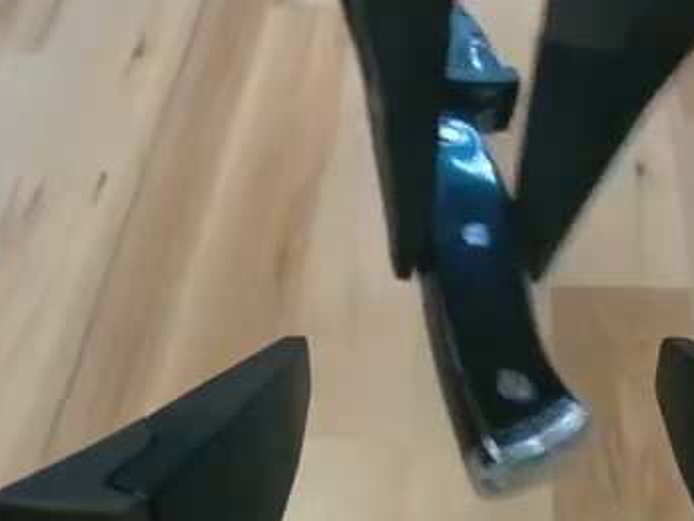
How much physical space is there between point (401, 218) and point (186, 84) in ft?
0.670

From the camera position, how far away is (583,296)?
21.2 centimetres

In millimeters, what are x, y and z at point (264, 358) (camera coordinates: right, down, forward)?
(-12, 14, 98)

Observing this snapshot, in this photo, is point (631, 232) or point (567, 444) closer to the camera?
point (567, 444)

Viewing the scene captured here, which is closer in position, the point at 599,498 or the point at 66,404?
the point at 599,498

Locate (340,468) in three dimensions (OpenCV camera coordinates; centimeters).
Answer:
(-0.1, 6.4, 20.3)

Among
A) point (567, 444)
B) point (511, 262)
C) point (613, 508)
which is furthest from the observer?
point (613, 508)

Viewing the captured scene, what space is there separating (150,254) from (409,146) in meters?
0.164

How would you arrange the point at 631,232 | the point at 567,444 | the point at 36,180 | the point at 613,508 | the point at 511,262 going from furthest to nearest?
1. the point at 36,180
2. the point at 631,232
3. the point at 613,508
4. the point at 511,262
5. the point at 567,444

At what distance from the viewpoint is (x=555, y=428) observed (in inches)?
4.04

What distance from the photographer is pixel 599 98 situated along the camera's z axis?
11.8 cm

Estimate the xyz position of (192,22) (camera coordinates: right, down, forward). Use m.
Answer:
(-0.073, -0.115, 0.323)

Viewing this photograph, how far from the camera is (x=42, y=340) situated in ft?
0.820

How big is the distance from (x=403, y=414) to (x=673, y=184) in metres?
0.129

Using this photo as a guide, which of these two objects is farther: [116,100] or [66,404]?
[116,100]

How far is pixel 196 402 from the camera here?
0.081 meters

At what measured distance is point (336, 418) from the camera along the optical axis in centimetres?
21.1

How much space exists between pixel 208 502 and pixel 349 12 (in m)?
0.079

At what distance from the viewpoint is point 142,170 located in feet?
0.923

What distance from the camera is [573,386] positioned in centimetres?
19.8

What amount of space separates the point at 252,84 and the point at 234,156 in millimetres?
40

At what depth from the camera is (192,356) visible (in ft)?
0.765

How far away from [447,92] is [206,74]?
18.5 cm
